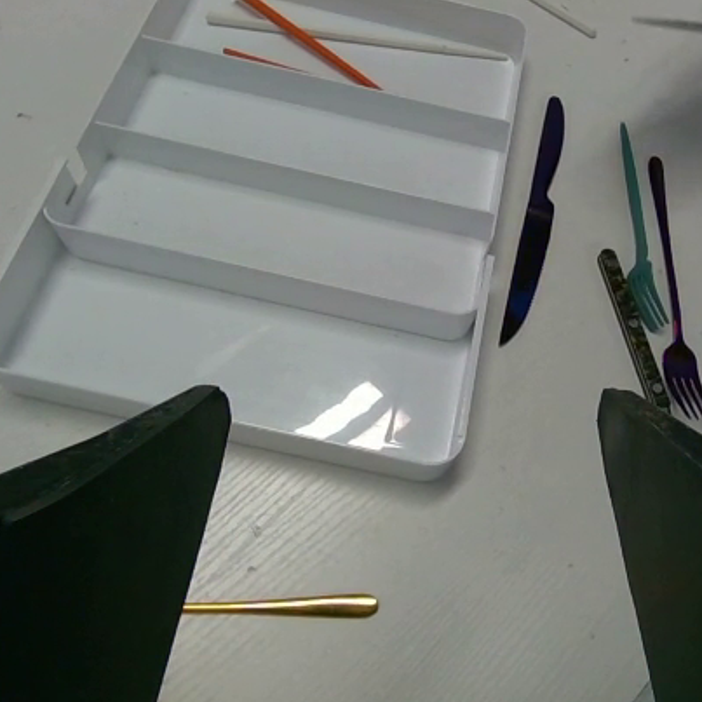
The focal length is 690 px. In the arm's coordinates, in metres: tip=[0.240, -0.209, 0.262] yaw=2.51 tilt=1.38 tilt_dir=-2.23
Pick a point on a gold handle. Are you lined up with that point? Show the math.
Gold handle: pixel (345, 607)
Where the gripper would land, going straight down: (359, 573)
Error right in the picture ≈ -0.006 m
Error up in the picture ≈ -0.017 m
Picture right, in the arm's axes = (cos(yaw), sin(yaw)) = (cos(2.51), sin(2.51)) = (-0.807, 0.590)
Picture up, in the arm's axes = (-sin(yaw), cos(yaw)) = (-0.590, -0.807)
Move = error right · picture right + error up · picture up = -0.006 · (-0.807, 0.590) + (-0.017) · (-0.590, -0.807) = (0.015, 0.010) m
Target = tip + move = (0.240, -0.209) + (0.015, 0.010) = (0.255, -0.199) m
Distance to move = √(0.015² + 0.010²) = 0.018 m
Lined up (within 0.02 m)? 0.018 < 0.02, so yes
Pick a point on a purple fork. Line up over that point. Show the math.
Purple fork: pixel (681, 371)
Where the gripper would land, going straight down: (359, 573)
Error right in the picture ≈ 0.202 m
Error up in the picture ≈ 0.129 m
Picture right, in the arm's axes = (cos(yaw), sin(yaw)) = (cos(2.51), sin(2.51)) = (-0.807, 0.590)
Picture up, in the arm's axes = (-sin(yaw), cos(yaw)) = (-0.590, -0.807)
Move = error right · picture right + error up · picture up = 0.202 · (-0.807, 0.590) + 0.129 · (-0.590, -0.807) = (-0.239, 0.015) m
Target = tip + move = (0.240, -0.209) + (-0.239, 0.015) = (0.001, -0.194) m
Distance to move = √((-0.239)² + 0.015²) = 0.239 m
Lined up before the move (within 0.02 m)? 0.239 ≥ 0.02, so no
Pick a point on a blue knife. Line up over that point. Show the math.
Blue knife: pixel (539, 215)
Where the gripper would land, going straight down: (359, 573)
Error right in the picture ≈ 0.112 m
Error up in the picture ≈ 0.242 m
Picture right, in the arm's axes = (cos(yaw), sin(yaw)) = (cos(2.51), sin(2.51)) = (-0.807, 0.590)
Picture up, in the arm's axes = (-sin(yaw), cos(yaw)) = (-0.590, -0.807)
Move = error right · picture right + error up · picture up = 0.112 · (-0.807, 0.590) + 0.242 · (-0.590, -0.807) = (-0.233, -0.129) m
Target = tip + move = (0.240, -0.209) + (-0.233, -0.129) = (0.007, -0.338) m
Distance to move = √((-0.233)² + (-0.129)²) = 0.266 m
Lined up before the move (within 0.02 m)? 0.266 ≥ 0.02, so no
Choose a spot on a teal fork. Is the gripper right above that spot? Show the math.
Teal fork: pixel (647, 298)
Where the gripper would land, going straight down: (359, 573)
Error right in the picture ≈ 0.183 m
Error up in the picture ≈ 0.181 m
Picture right, in the arm's axes = (cos(yaw), sin(yaw)) = (cos(2.51), sin(2.51)) = (-0.807, 0.590)
Picture up, in the arm's axes = (-sin(yaw), cos(yaw)) = (-0.590, -0.807)
Move = error right · picture right + error up · picture up = 0.183 · (-0.807, 0.590) + 0.181 · (-0.590, -0.807) = (-0.254, -0.038) m
Target = tip + move = (0.240, -0.209) + (-0.254, -0.038) = (-0.014, -0.247) m
Distance to move = √((-0.254)² + (-0.038)²) = 0.257 m
Lined up (within 0.02 m)? 0.257 ≥ 0.02, so no
